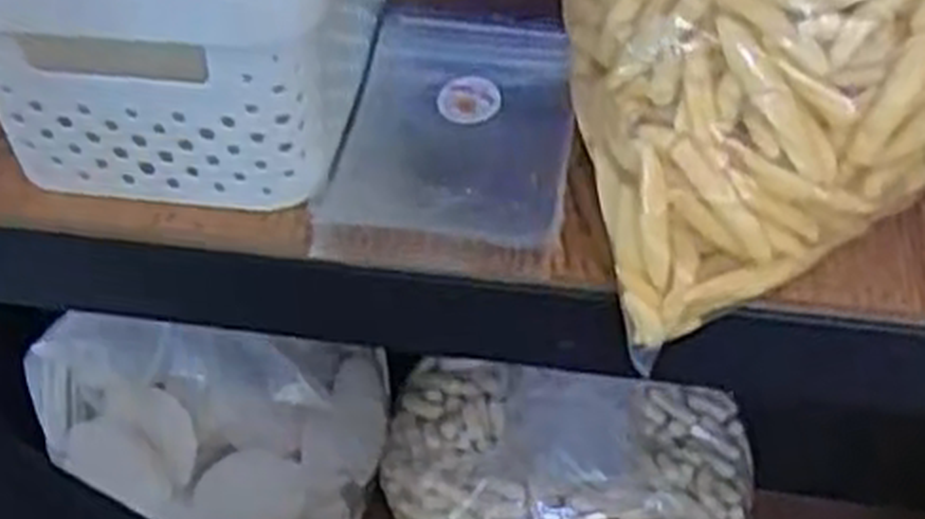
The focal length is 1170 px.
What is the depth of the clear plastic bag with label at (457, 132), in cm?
53.6
